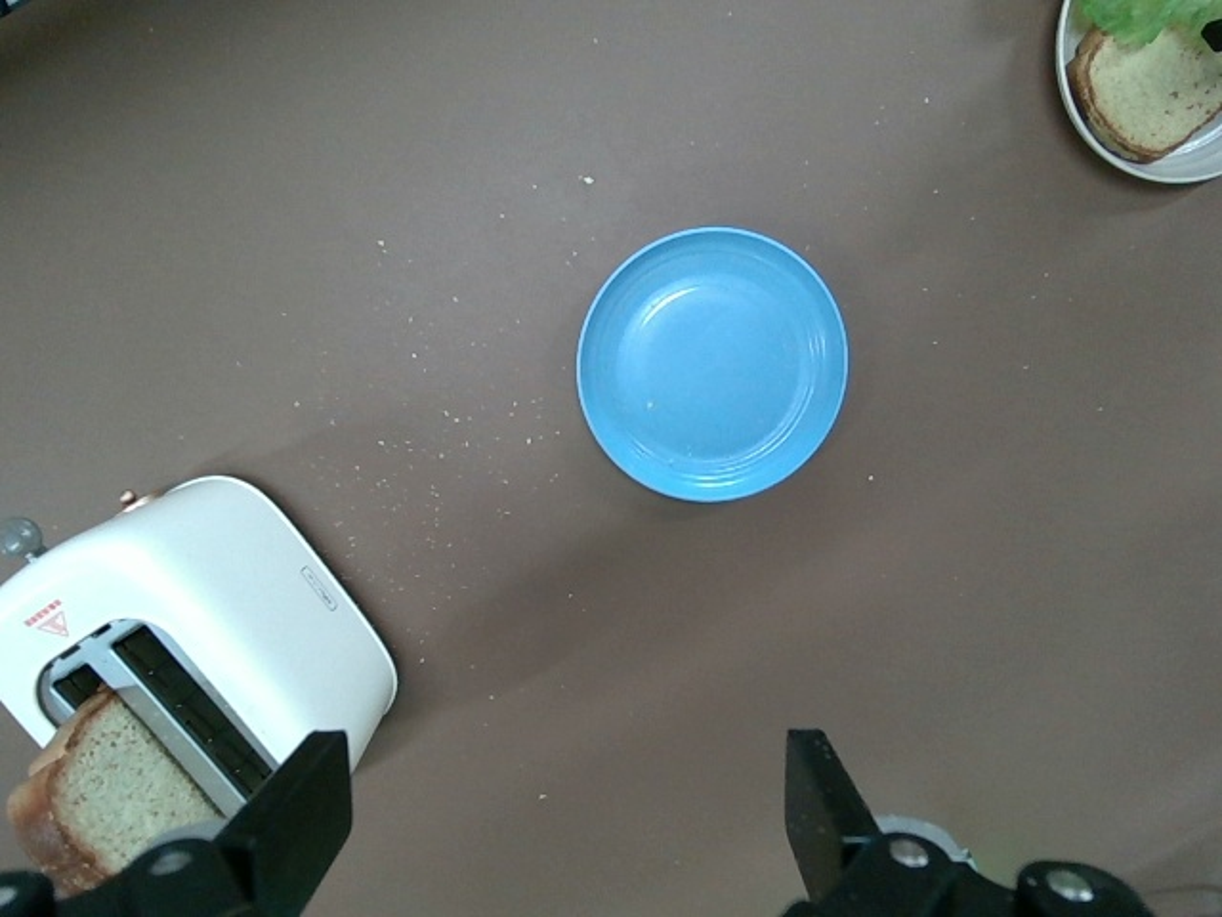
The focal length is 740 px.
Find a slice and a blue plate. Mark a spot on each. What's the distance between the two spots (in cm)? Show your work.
Slice: at (1142, 96), depth ≈ 52.3 cm
Blue plate: at (715, 344), depth ≈ 55.0 cm
Offset across the image ≈ 34.8 cm
Depth offset = 55.0 - 52.3 = 2.7 cm
Straight-line distance = √(offset across the image² + depth offset²) = √(34.8² + 2.7²) = 34.9 cm
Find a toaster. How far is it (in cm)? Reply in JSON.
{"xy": [193, 602], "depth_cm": 41.5}
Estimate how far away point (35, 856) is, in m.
0.35
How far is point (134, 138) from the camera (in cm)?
50.5
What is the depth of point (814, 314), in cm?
53.9
